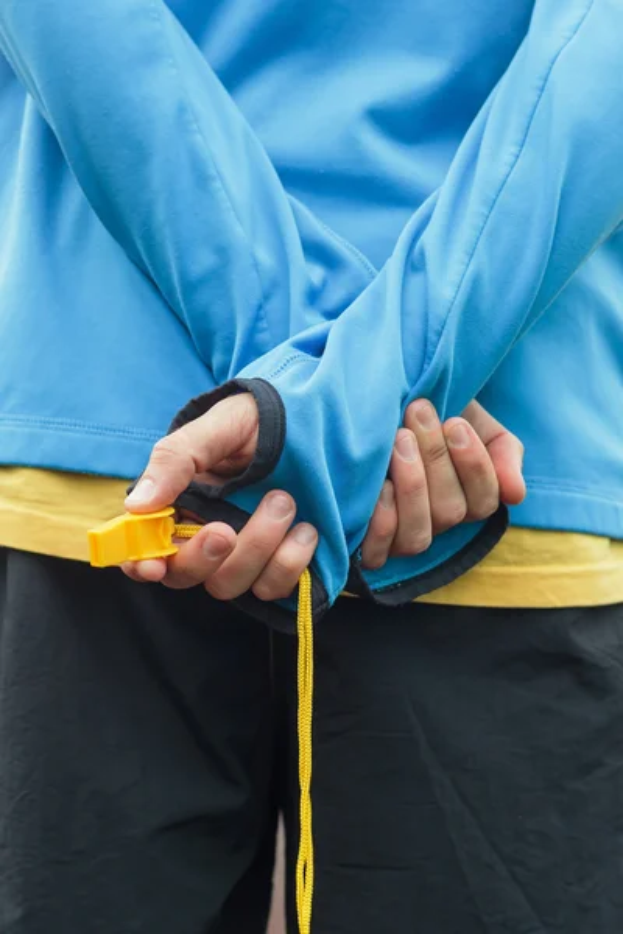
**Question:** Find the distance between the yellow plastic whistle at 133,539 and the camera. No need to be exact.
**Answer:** ~79 cm

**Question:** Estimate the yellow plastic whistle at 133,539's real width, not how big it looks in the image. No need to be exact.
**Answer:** ~2 cm

